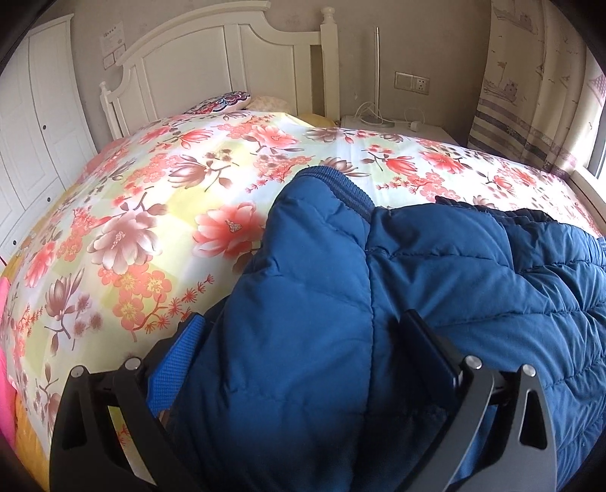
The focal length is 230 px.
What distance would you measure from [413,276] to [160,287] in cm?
19.1

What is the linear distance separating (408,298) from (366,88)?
1.10 m

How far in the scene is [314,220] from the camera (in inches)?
4.96

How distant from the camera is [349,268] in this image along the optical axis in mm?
115

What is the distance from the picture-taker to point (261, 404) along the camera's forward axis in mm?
74

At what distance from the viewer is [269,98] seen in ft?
2.95

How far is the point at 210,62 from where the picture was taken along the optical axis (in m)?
0.81

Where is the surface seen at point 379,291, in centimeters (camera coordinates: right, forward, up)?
(3.9, 11.3, -2.2)

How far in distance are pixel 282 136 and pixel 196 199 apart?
215mm

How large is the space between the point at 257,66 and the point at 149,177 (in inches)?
37.98

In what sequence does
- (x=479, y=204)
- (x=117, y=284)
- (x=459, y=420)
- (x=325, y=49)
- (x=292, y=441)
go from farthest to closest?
1. (x=325, y=49)
2. (x=479, y=204)
3. (x=117, y=284)
4. (x=292, y=441)
5. (x=459, y=420)

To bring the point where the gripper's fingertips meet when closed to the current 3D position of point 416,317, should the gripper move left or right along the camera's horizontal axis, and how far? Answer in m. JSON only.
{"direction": "right", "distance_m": 0.052}

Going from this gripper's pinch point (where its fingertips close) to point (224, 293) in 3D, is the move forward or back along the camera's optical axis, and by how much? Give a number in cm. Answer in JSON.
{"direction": "forward", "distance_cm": 4.8}

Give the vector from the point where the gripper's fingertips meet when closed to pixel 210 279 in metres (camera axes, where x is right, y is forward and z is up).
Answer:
(-0.078, 0.058, 0.009)

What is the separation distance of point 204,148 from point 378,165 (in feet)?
0.82

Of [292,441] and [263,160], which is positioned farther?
[263,160]

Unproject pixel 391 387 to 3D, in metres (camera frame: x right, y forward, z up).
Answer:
(0.038, 0.081, -0.058)

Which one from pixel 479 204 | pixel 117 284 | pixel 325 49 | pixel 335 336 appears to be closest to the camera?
pixel 335 336

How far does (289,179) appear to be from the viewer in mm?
287

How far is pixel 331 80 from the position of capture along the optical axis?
83.9 centimetres

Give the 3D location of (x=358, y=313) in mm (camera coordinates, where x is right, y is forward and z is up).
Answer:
(25, 100, -29)

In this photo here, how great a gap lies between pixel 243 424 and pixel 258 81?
1199 millimetres

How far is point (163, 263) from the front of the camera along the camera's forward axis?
7.26 inches

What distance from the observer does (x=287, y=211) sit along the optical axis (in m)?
0.13

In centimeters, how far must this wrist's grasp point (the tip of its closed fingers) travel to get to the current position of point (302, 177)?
9.0

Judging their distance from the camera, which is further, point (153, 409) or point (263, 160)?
point (263, 160)
